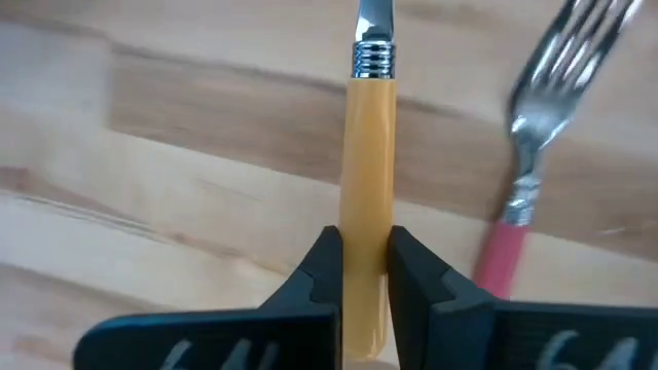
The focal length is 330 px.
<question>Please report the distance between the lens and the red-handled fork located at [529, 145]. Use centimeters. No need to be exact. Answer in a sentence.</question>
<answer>That's 15 centimetres.</answer>
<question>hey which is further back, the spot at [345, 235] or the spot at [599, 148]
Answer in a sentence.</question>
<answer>The spot at [599, 148] is further.</answer>
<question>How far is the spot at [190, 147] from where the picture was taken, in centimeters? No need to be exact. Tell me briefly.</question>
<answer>16 centimetres from the camera.</answer>
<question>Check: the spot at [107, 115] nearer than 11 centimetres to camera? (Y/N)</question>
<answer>N</answer>
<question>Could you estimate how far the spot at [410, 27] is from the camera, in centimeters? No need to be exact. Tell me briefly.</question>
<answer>Estimated at 14 centimetres.</answer>
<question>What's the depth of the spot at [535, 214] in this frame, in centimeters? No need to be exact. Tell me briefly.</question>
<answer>Approximately 15 centimetres.</answer>
